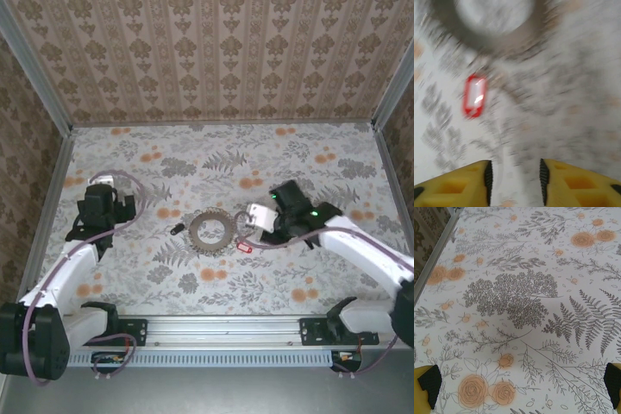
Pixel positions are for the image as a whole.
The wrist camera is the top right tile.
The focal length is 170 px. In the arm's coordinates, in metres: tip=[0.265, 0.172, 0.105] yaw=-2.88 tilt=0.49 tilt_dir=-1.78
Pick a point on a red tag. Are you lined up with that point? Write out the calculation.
Red tag: at (475, 96)
Spot straight below the gripper: (494, 134)
Offset right in the picture ≈ -0.020 m
Offset up in the picture ≈ 0.044 m
Picture right, in the arm's axes = (cos(yaw), sin(yaw)) = (cos(-2.88), sin(-2.88)) = (-0.966, -0.259)
Picture up, in the arm's axes = (-sin(yaw), cos(yaw)) = (0.259, -0.966)
Move = offset right × picture right + offset up × picture up = -0.020 × (-0.966, -0.259) + 0.044 × (0.259, -0.966) = (0.031, -0.037) m
Goal = tip + move = (0.265, 0.172) + (0.031, -0.037) = (0.296, 0.135) m
Length of the move = √(0.031² + (-0.037)²) = 0.048 m
Lined up (within 0.02 m)? 0.048 ≥ 0.02, so no
